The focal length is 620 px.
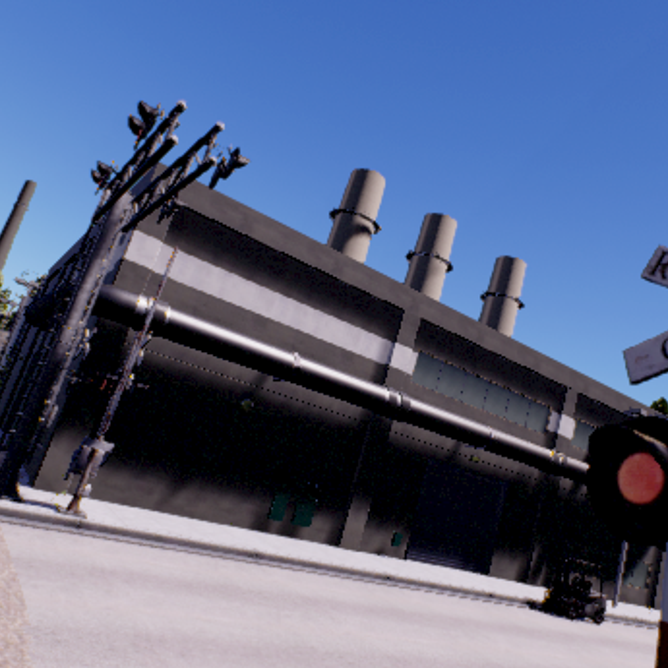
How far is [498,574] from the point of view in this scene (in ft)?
94.0

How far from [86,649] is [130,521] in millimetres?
9466

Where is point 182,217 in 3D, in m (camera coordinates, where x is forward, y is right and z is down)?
(21.94, -5.09, -3.99)

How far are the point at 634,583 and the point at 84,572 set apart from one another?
31981mm

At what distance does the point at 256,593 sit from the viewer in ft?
48.3

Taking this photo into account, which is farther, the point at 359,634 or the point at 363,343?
the point at 363,343

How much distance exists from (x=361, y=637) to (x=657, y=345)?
1138 centimetres

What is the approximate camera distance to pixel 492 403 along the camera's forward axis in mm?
28984

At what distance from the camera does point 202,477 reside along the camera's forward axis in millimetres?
21985

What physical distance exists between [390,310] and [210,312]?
771 centimetres

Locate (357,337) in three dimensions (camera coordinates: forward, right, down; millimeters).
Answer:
(25236, 1051, 178)

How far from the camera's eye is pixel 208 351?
21.0 meters

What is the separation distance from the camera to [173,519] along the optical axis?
20.4 m

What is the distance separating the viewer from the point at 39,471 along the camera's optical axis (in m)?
19.4

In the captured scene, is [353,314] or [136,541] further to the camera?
[353,314]

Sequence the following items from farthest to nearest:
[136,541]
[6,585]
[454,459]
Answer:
1. [454,459]
2. [136,541]
3. [6,585]

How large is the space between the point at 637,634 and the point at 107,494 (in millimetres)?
21420

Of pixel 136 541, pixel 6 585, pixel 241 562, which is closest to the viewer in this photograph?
pixel 6 585

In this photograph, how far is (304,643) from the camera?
11.8 m

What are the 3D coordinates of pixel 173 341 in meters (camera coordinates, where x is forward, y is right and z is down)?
(20.83, -5.14, 0.27)

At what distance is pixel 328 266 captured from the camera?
79.9ft

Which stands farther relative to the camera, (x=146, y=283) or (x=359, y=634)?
(x=146, y=283)

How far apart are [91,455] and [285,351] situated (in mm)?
7458
